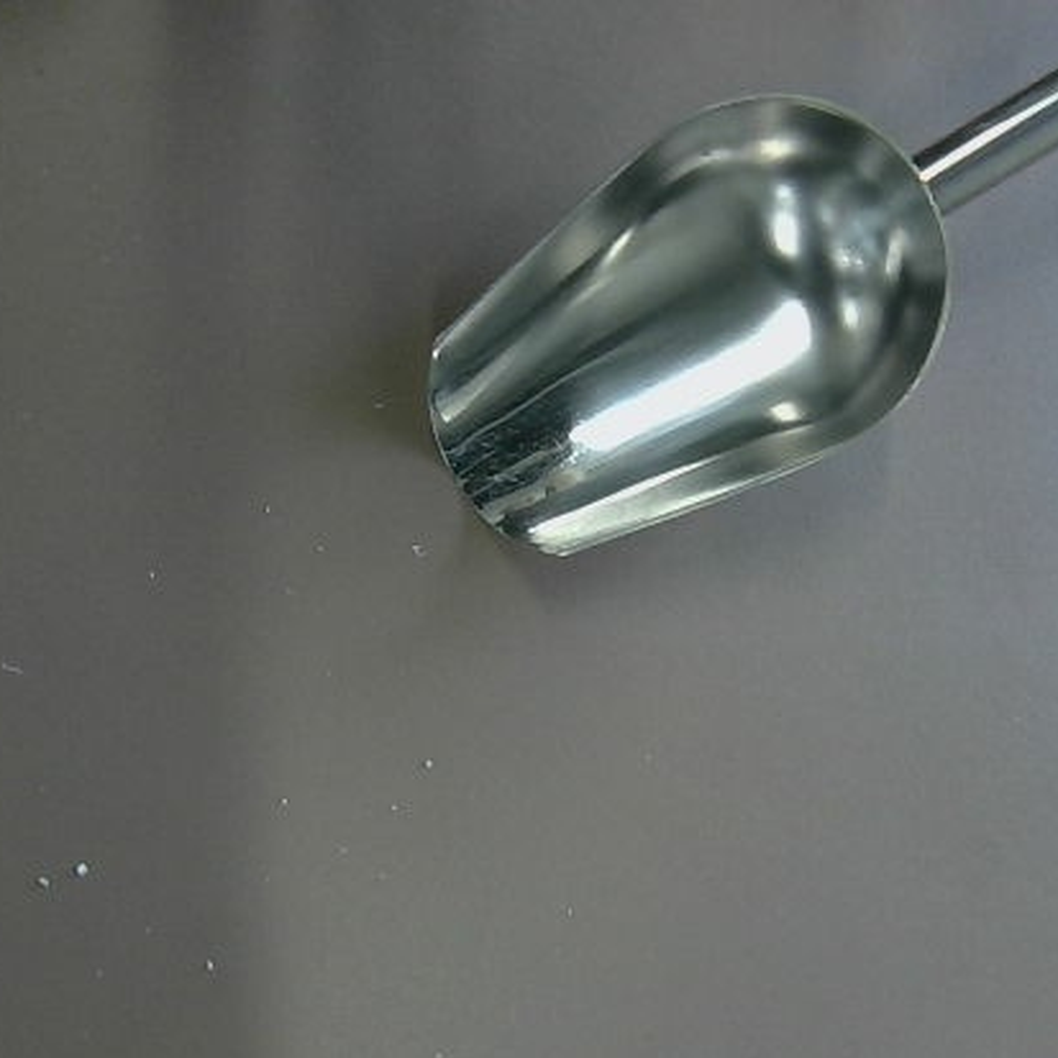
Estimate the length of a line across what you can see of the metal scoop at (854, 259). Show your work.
Physical size ≈ 8.6 cm
Edges: (757, 98), (921, 370)
Apparent size = √((921 - 757)² + (370 - 98)²) = 318 px
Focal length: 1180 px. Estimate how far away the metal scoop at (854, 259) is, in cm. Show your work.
Distance = focal length × physical size / apparent size = 1180 × 8.6 / 318 = 31.9 cm
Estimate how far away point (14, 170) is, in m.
0.334
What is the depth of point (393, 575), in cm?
34.8
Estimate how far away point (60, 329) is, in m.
0.336
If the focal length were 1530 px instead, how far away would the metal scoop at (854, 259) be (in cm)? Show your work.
Distance = focal length × physical size / apparent size = 1530 × 8.6 / 318 = 41.4 cm
